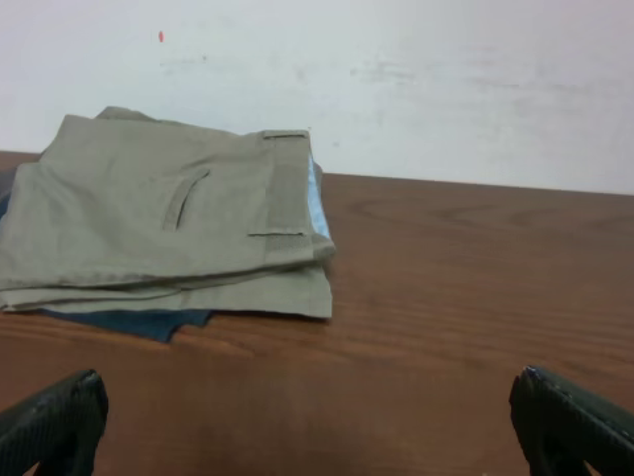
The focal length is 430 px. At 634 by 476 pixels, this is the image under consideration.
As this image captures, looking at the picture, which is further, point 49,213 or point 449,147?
point 449,147

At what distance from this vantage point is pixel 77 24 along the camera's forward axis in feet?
1.729

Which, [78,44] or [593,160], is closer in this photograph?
[78,44]

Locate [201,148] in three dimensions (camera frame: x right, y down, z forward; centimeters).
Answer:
(-12.4, -9.6, 45.9)

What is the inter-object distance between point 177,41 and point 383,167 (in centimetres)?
31.8

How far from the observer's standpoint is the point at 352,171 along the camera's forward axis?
620mm

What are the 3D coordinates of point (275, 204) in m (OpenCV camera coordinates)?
(-0.038, -0.031, 0.392)

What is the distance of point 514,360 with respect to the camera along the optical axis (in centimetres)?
33.6

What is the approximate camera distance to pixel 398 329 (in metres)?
0.355

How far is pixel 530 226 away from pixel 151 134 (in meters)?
0.456

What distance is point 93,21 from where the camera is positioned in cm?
52.6

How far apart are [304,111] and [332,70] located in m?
0.064

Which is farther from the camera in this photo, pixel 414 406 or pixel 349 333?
pixel 349 333

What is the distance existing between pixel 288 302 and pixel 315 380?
66 millimetres

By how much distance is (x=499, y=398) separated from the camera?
0.993 feet

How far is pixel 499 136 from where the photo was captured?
0.589m

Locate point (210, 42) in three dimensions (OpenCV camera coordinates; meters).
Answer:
(-0.134, -0.245, 0.535)

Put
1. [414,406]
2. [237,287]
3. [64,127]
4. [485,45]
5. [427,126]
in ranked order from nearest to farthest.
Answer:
[414,406]
[237,287]
[64,127]
[485,45]
[427,126]

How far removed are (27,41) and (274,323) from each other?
0.502 m

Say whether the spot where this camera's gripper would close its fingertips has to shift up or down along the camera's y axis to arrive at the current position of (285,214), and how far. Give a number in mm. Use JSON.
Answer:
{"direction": "up", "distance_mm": 54}

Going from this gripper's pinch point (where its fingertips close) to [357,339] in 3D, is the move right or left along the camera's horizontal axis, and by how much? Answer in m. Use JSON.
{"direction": "right", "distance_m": 0.034}

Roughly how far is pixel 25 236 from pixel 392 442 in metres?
0.311

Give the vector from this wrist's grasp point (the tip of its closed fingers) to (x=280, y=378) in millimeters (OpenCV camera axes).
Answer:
(-23, 66, 208)

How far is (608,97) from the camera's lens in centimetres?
55.8

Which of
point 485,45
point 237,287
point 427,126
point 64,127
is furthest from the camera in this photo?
point 427,126

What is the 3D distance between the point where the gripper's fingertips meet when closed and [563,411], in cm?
5.0

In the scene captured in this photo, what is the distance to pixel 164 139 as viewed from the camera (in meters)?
0.460
